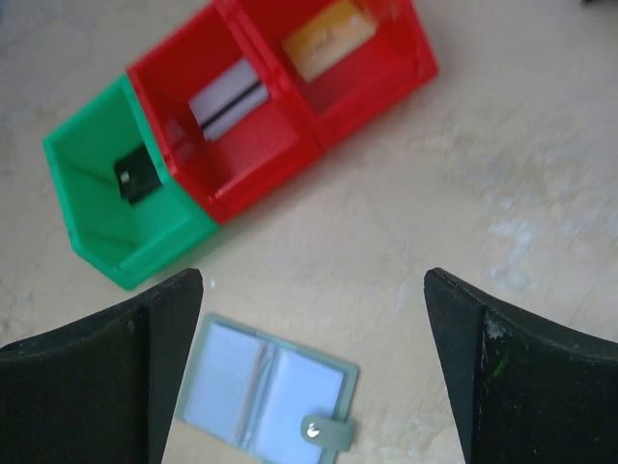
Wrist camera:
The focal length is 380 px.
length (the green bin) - 0.184 m
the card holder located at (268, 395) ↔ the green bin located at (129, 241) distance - 0.222 m
